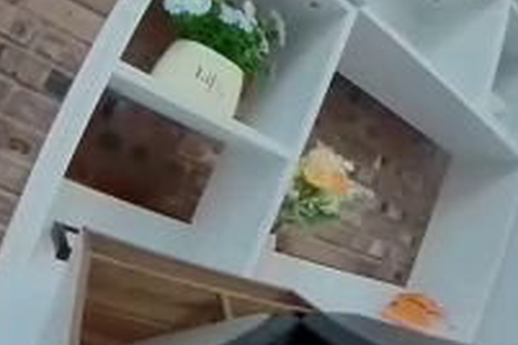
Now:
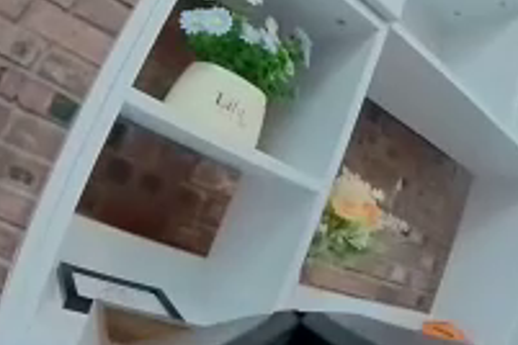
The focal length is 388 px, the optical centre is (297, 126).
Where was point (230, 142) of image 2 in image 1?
[209, 112]
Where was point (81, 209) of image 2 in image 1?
[72, 176]
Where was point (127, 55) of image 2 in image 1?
[115, 34]
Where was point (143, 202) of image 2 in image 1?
[132, 171]
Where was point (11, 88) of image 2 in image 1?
[10, 65]
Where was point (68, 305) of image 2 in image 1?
[58, 257]
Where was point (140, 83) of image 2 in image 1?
[126, 57]
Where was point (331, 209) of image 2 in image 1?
[303, 177]
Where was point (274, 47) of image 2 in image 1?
[250, 27]
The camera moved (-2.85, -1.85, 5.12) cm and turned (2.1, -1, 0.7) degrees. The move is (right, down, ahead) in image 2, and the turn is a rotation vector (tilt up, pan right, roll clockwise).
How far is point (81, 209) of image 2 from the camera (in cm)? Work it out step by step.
Same point in image 1: (72, 176)
Lens distortion: too large to triangulate
Depth by eye ≈ 60.2 cm
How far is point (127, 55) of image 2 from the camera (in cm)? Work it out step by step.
Same point in image 1: (115, 34)
Lens distortion: too large to triangulate
Depth by eye ≈ 35.5 cm
